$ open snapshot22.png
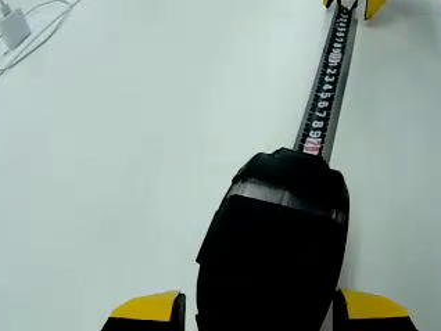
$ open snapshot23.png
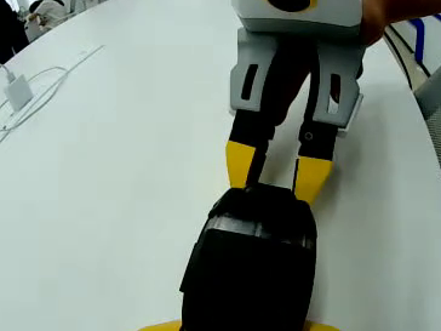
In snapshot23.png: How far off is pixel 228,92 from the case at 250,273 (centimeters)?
24.8

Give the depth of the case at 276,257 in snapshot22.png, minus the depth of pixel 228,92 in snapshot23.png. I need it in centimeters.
-21.3

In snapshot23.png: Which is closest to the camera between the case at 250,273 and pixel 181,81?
case at 250,273

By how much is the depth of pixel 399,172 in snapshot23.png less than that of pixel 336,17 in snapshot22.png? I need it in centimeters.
6.5

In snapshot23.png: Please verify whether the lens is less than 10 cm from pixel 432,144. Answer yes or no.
No

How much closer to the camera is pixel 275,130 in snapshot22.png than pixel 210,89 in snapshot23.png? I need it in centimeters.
9.3

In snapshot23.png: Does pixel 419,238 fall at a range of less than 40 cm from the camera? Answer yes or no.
Yes

